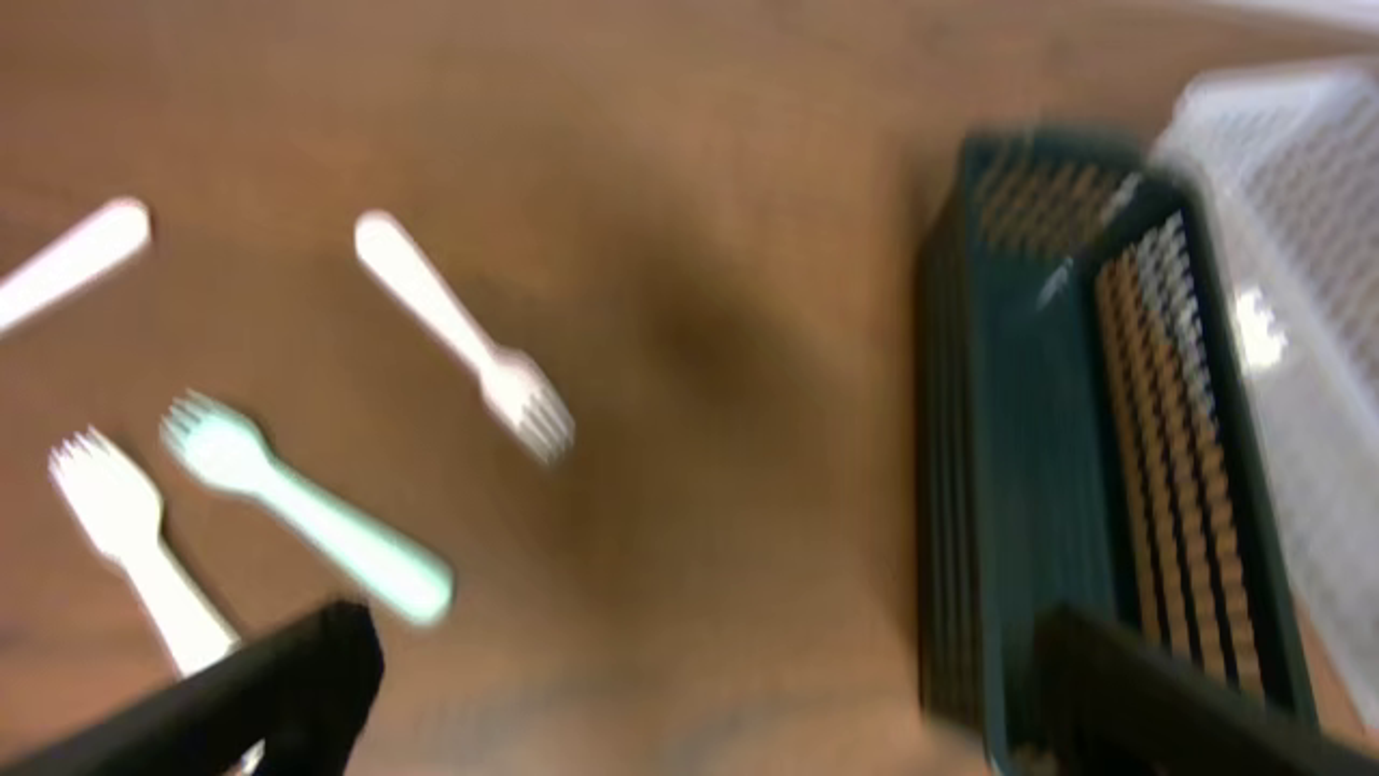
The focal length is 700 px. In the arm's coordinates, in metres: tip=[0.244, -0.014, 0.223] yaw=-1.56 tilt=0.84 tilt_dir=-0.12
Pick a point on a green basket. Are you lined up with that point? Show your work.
Green basket: pixel (1061, 201)
Going straight down, the gripper lands at: (616, 656)
Offset right in the image ≈ 0.222 m
Offset up in the image ≈ 0.228 m
Image right, in the arm's axes = (cos(yaw), sin(yaw)) = (cos(-1.56), sin(-1.56)) = (0.011, -1.000)
Image up, in the arm's axes = (-sin(yaw), cos(yaw)) = (1.000, 0.011)
Move = offset right × image right + offset up × image up = 0.222 × (0.011, -1.000) + 0.228 × (1.000, 0.011) = (0.230, -0.219) m
Target = tip + move = (0.244, -0.014) + (0.230, -0.219) = (0.474, -0.233) m
Distance to move = √(0.230² + (-0.219)²) = 0.318 m
Lined up (within 0.02 m)? 0.318 ≥ 0.02, so no
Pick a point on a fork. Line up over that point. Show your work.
Fork: pixel (524, 402)
Going straight down, the gripper lands at: (616, 656)
Offset right in the image ≈ -0.051 m
Offset up in the image ≈ 0.117 m
Image right, in the arm's axes = (cos(yaw), sin(yaw)) = (cos(-1.56), sin(-1.56)) = (0.011, -1.000)
Image up, in the arm's axes = (-sin(yaw), cos(yaw)) = (1.000, 0.011)
Move = offset right × image right + offset up × image up = -0.051 × (0.011, -1.000) + 0.117 × (1.000, 0.011) = (0.116, 0.052) m
Target = tip + move = (0.244, -0.014) + (0.116, 0.052) = (0.360, 0.038) m
Distance to move = √(0.116² + 0.052²) = 0.127 m
Already lined up (within 0.02 m)? 0.127 ≥ 0.02, so no
